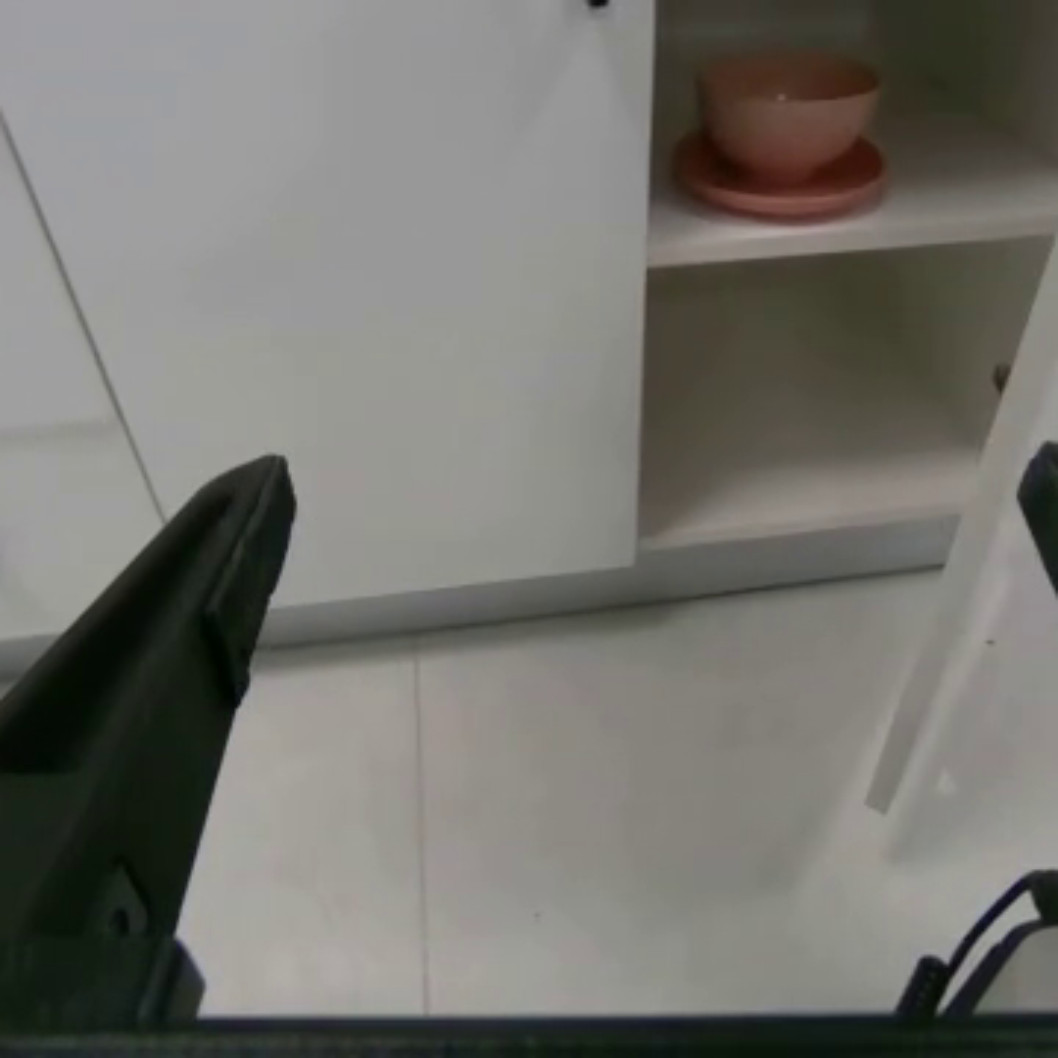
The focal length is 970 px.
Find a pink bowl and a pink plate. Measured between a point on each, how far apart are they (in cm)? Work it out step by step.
Pink bowl: pixel (792, 107), depth ≈ 69.6 cm
Pink plate: pixel (780, 186), depth ≈ 73.2 cm
Offset across the image ≈ 4.5 cm
Depth offset = 73.2 - 69.6 = 3.6 cm
Total distance = √(offset across the image² + depth offset²) = √(4.5² + 3.6²) = 5.8 cm
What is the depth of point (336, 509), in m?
0.771
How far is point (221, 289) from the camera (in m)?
0.637
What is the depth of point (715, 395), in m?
1.003
